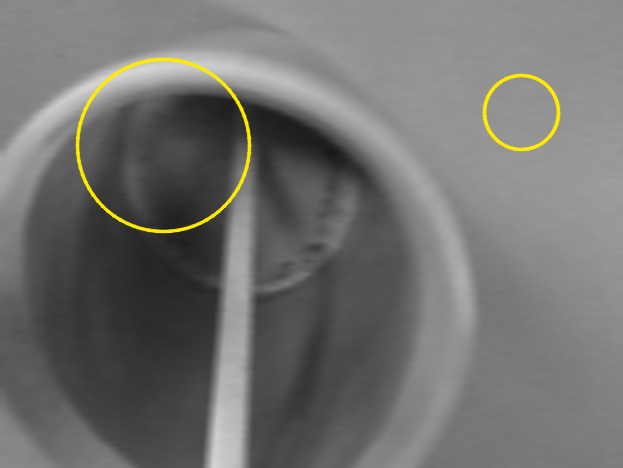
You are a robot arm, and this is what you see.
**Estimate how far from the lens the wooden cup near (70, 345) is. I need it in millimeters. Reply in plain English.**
175 mm from the camera.

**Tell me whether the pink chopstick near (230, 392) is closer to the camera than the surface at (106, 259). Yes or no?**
Yes.

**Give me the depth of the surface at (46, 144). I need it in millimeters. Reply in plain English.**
Looks like 140 mm.

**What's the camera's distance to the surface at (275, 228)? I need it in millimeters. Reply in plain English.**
It's 255 mm away.

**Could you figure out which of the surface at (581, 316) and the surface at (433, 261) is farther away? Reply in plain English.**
The surface at (581, 316) sits farther back.

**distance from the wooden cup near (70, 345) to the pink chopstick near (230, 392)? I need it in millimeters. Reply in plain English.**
roughly 33 mm

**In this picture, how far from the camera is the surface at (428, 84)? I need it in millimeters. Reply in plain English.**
Its depth is about 257 mm.

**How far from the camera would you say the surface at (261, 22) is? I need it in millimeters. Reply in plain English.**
I'd say 251 mm.

